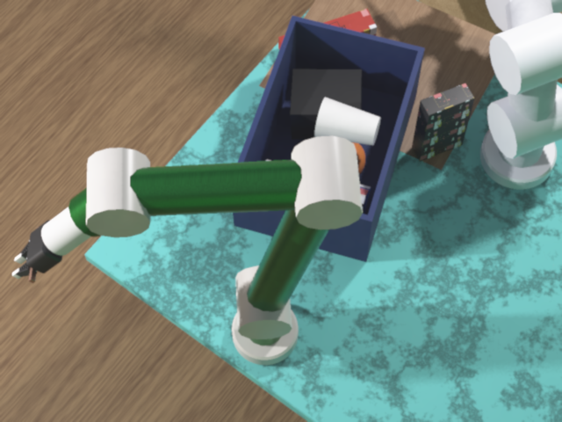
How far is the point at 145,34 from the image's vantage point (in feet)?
10.971

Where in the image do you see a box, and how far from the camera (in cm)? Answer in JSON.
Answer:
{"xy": [442, 121], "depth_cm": 212.9}

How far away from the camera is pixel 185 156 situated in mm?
2249

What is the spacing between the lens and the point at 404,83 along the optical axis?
7.412 feet

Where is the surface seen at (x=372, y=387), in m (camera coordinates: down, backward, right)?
(0.312, -2.033, 0.162)

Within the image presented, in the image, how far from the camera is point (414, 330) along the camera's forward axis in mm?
2081

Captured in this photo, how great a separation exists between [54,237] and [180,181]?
0.743ft

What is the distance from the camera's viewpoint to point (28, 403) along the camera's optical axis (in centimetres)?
284.2

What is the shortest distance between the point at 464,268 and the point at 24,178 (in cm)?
145.5

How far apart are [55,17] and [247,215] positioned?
1505mm

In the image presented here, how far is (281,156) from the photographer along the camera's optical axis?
7.360 feet

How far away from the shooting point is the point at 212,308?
210.4 cm

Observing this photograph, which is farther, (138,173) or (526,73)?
(526,73)

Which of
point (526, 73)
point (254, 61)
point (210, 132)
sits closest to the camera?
point (526, 73)

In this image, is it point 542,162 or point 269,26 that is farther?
point 269,26

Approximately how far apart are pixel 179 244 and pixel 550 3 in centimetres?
81.1

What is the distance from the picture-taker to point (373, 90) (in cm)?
231.0

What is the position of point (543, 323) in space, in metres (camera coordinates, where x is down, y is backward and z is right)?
(0.205, -2.085, 0.476)
